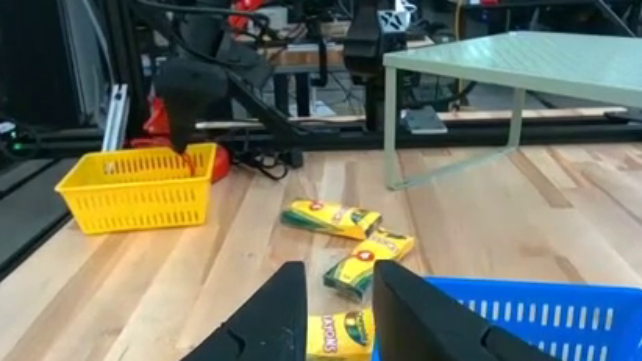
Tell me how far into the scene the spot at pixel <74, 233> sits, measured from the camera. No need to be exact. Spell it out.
Fifty-two centimetres.
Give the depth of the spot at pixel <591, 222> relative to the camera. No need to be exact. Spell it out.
Forty-nine centimetres.
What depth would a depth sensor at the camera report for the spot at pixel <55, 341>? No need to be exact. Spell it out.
Thirty-six centimetres.
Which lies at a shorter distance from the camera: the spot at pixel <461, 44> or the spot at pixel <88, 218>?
The spot at pixel <88, 218>.
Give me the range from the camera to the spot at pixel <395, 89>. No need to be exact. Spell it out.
Sixty centimetres.
